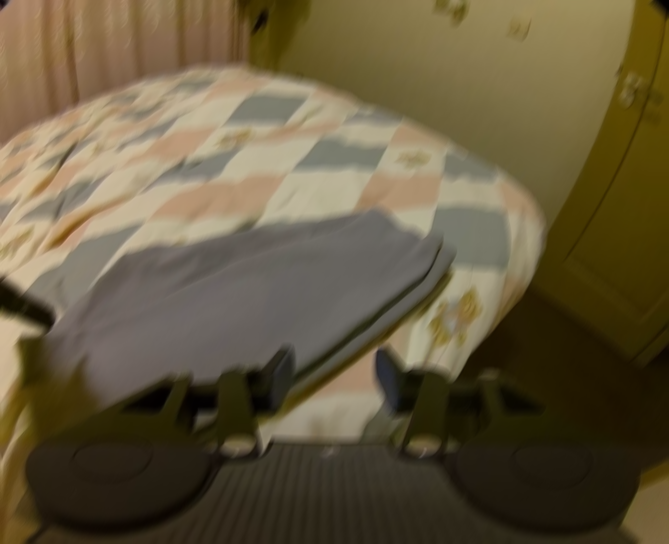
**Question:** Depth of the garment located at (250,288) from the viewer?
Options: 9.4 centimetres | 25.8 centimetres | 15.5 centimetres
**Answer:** 25.8 centimetres

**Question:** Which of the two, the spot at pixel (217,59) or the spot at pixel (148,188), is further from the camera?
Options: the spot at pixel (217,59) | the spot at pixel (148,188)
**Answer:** the spot at pixel (217,59)

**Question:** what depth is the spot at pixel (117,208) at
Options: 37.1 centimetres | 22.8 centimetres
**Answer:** 37.1 centimetres

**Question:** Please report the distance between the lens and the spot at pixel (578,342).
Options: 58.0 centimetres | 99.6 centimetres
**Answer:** 99.6 centimetres

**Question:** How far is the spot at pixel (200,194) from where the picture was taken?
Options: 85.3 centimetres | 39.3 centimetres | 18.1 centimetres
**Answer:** 39.3 centimetres

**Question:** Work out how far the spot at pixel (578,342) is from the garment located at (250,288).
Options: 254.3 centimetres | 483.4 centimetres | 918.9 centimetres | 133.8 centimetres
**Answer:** 133.8 centimetres

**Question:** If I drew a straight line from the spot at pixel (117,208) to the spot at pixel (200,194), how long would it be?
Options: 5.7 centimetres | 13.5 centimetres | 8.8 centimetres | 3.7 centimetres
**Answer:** 13.5 centimetres

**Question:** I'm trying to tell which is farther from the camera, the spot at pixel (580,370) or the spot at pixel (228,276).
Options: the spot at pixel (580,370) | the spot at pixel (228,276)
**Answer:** the spot at pixel (580,370)

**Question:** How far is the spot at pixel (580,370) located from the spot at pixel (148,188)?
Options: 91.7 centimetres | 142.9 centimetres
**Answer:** 142.9 centimetres

